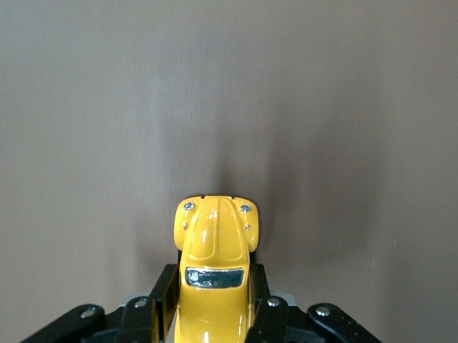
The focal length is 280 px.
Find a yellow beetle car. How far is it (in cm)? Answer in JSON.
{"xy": [217, 228], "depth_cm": 14.2}
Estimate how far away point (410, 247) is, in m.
0.17
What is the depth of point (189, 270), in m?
0.14
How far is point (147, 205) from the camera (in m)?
0.16
